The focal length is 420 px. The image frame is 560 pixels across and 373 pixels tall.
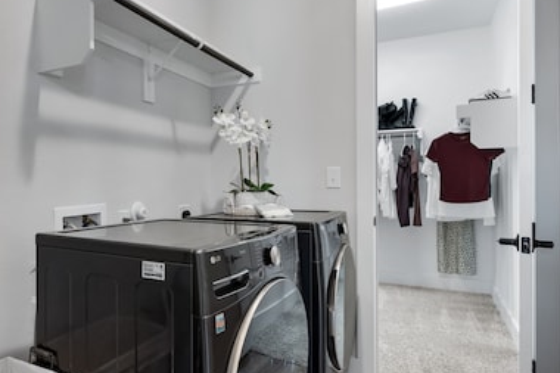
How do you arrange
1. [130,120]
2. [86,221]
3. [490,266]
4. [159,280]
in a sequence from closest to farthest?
[159,280] → [86,221] → [130,120] → [490,266]

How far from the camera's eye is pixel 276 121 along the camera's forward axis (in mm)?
2527

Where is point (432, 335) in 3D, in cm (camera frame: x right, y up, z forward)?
(105, -107, 317)

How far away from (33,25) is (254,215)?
48.4 inches

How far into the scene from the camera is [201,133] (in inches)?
99.1

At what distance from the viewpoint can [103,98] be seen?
1717 millimetres

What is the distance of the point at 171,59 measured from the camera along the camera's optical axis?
213cm

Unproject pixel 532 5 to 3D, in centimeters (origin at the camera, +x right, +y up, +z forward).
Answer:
(84, 62, 161)

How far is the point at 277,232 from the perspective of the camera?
4.52 ft

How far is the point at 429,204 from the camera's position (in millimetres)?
4270

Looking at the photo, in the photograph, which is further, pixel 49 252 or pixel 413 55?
pixel 413 55

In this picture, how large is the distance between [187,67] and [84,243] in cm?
147

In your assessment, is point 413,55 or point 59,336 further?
point 413,55

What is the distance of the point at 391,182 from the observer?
4.46m

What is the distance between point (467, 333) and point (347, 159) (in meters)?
1.78

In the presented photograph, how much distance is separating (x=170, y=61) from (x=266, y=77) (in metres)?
0.65

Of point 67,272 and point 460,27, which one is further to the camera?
point 460,27

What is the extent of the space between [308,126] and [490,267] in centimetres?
280

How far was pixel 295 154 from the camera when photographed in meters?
2.48

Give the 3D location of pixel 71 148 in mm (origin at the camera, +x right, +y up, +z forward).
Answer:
(-821, 152, 1528)

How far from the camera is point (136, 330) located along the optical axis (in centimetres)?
98

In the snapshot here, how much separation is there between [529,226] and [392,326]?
6.57ft

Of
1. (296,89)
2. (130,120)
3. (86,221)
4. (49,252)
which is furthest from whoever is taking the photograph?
(296,89)
